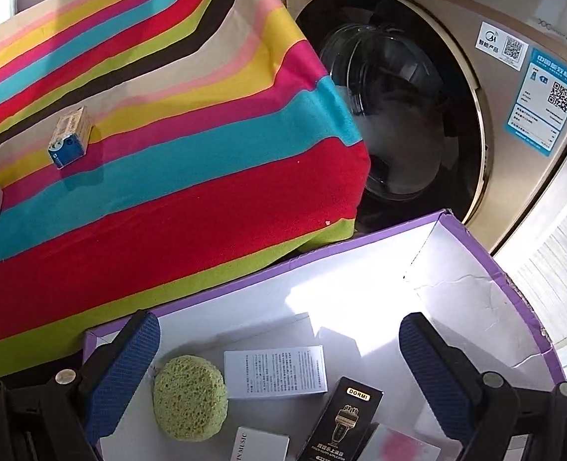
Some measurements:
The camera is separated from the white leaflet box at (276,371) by 8.9 in.
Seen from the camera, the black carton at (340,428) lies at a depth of 7.7 in.
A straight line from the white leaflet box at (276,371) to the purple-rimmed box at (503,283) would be 7.6 in long.
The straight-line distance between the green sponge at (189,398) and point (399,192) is 18.1 in.
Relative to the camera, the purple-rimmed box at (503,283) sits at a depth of 7.5 in.
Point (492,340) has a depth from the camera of 8.2 in.
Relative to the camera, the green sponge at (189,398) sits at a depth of 8.3 in.
